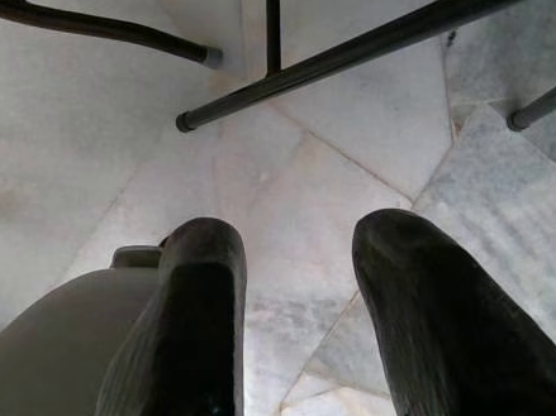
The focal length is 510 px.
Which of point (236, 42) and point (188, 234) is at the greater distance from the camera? point (236, 42)
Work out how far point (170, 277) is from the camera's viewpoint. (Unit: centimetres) 7.5
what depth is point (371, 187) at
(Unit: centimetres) 64.8
